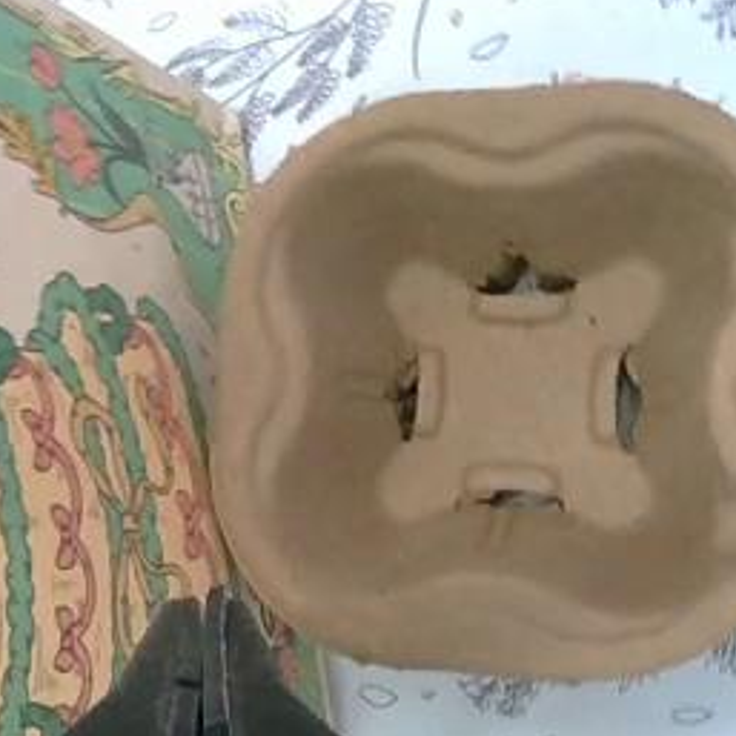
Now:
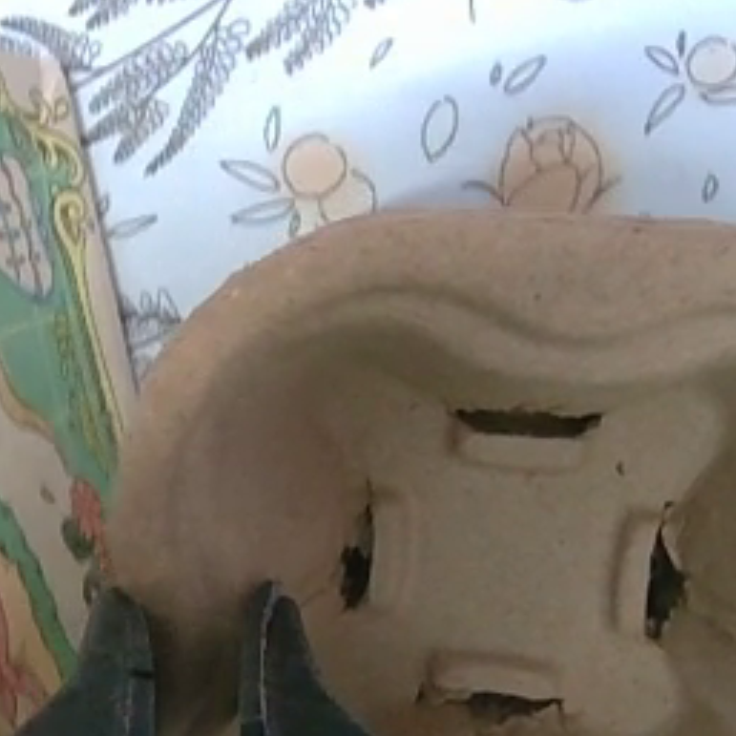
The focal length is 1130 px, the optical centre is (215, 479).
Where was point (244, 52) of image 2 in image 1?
[271, 113]
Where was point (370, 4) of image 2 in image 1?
[351, 75]
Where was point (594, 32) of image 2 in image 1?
[496, 79]
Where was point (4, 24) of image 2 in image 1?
hidden
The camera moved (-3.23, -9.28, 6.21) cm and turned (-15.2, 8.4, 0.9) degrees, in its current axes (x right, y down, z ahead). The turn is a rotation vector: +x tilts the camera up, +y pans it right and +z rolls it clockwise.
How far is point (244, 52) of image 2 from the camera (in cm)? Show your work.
Same point in image 1: (271, 113)
Lens distortion: small
Corrected for the turn = (271, 113) rotated by (15.2, -8.4, -0.9) degrees = (91, -261)
Shift in y = -261 - 52 = -313 px
Pixels from centre = -261 - 479 = -740 px
Depth = (focal length * move down - pixels from centre * move ahead) / shift = (1130 * (-9.28) - (-740) * 6.21) / (-313) = (-10486.4 - (-4595.4)) / (-313) = -5891 / (-313) = 18.8 cm
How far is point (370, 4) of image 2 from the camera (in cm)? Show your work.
Same point in image 1: (351, 75)
Lens distortion: small
Corrected for the turn = (351, 75) rotated by (15.2, -8.4, -0.9) degrees = (182, -305)
Shift in y = -305 - 4 = -309 px
Pixels from centre = -305 - 479 = -784 px
Depth = (focal length * move down - pixels from centre * move ahead) / shift = (1130 * (-9.28) - (-784) * 6.21) / (-309) = (-10486.4 - (-4868.64)) / (-309) = -5617.76 / (-309) = 18.2 cm
